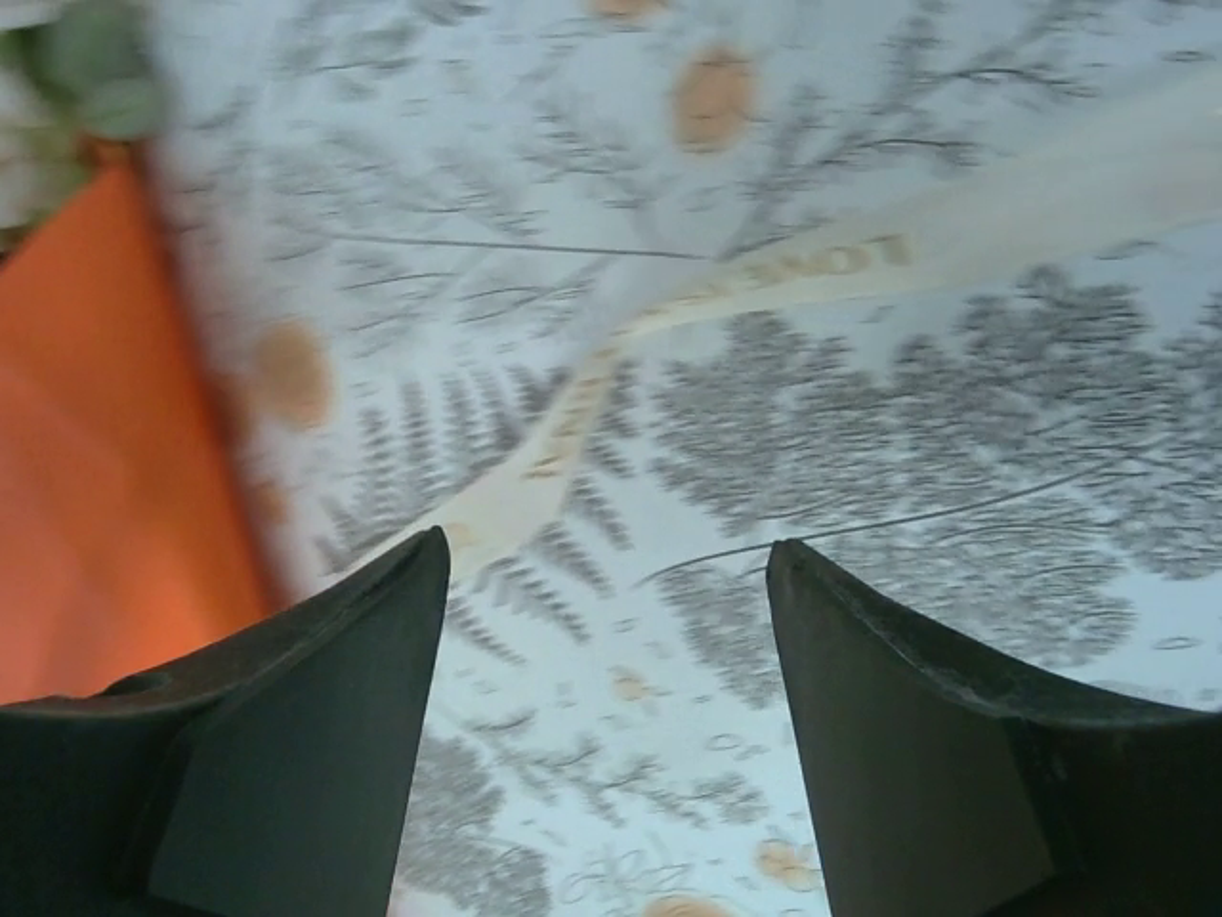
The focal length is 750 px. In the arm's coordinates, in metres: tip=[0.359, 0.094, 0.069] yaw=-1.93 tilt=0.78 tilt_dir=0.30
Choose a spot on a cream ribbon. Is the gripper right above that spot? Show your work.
Cream ribbon: at (1135, 172)
Spot straight below the gripper: (718, 480)
Gap right in the image: about 0.079 m
Gap up in the image: about 0.071 m
Image right, in the arm's axes = (cos(yaw), sin(yaw)) = (cos(-1.93), sin(-1.93)) = (-0.352, -0.936)
Image up, in the arm's axes = (-sin(yaw), cos(yaw)) = (0.936, -0.352)
Move = gap right * image right + gap up * image up = 0.079 * (-0.352, -0.936) + 0.071 * (0.936, -0.352) = (0.039, -0.099) m
New position = tip + move = (0.359, 0.094) + (0.039, -0.099) = (0.398, -0.005) m
Length of the move = sqrt(0.039^2 + (-0.099)^2) = 0.106 m
Lined up (within 0.02 m)? 0.106 >= 0.02, so no
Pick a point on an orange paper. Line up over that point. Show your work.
Orange paper: at (128, 558)
Spot straight below the gripper: (718, 480)
Gap right in the image: about -0.188 m
Gap up in the image: about -0.044 m
Image right, in the arm's axes = (cos(yaw), sin(yaw)) = (cos(-1.93), sin(-1.93)) = (-0.352, -0.936)
Image up, in the arm's axes = (-sin(yaw), cos(yaw)) = (0.936, -0.352)
Move = gap right * image right + gap up * image up = -0.188 * (-0.352, -0.936) + (-0.044) * (0.936, -0.352) = (0.025, 0.191) m
New position = tip + move = (0.359, 0.094) + (0.025, 0.191) = (0.384, 0.285) m
Length of the move = sqrt(0.025^2 + 0.191^2) = 0.193 m
Lined up before moving (within 0.02 m)? 0.193 >= 0.02, so no
